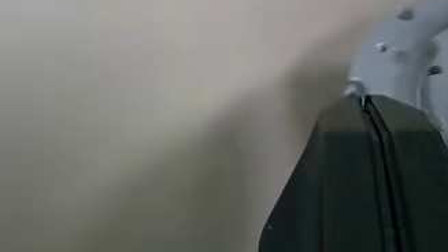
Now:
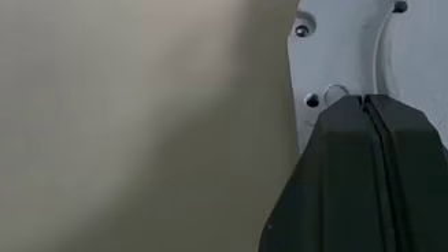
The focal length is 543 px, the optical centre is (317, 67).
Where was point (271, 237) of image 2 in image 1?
on the gripper
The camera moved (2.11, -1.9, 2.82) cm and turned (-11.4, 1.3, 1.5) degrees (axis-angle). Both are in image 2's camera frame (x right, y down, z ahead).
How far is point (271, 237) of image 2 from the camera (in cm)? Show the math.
In image 1: it moves with the camera, so can't triangulate
Depth by eye ~ 6.4 cm
